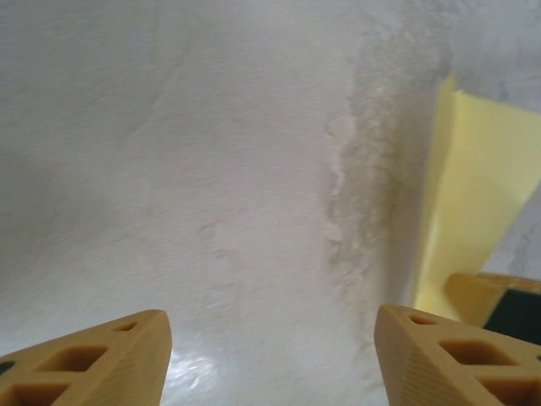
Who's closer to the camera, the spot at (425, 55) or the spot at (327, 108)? The spot at (327, 108)
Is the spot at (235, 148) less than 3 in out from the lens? No
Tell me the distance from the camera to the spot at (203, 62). 5.4 in
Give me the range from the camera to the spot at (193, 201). 5.6 in
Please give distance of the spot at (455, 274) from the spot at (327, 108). 5.5 in
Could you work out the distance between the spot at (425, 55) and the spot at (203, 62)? 7.5 in
